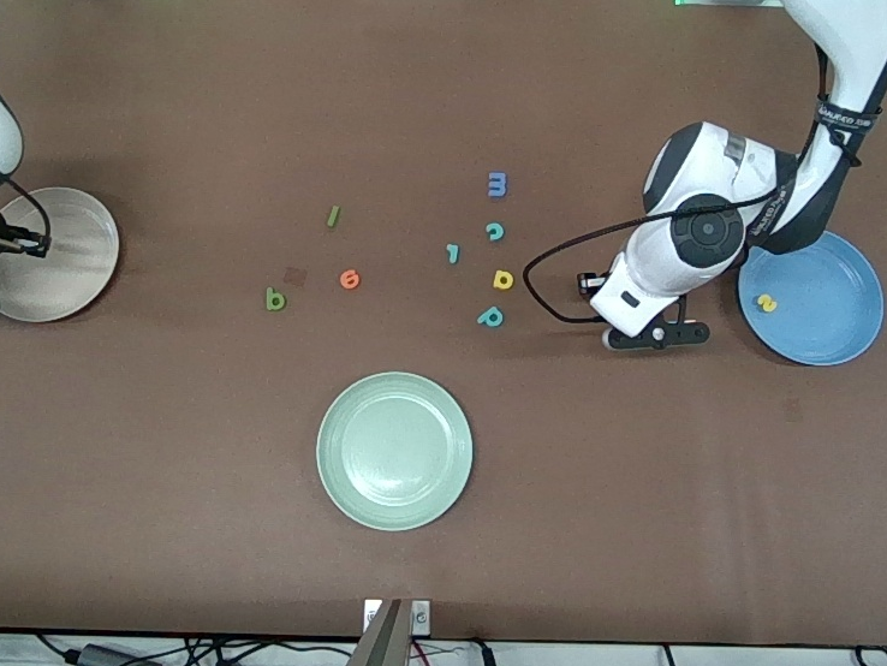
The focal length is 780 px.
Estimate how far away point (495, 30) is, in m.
1.236
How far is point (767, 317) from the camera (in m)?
1.079
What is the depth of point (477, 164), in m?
1.168
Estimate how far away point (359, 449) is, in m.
1.026
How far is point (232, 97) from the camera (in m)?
1.204
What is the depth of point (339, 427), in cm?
103.3
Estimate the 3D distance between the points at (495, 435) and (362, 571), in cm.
24.0
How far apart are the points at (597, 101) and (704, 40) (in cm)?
20.3
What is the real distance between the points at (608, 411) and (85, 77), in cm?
92.6
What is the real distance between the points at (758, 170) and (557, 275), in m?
0.374
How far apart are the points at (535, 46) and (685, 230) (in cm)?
58.4
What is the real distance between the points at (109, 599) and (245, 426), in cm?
26.1
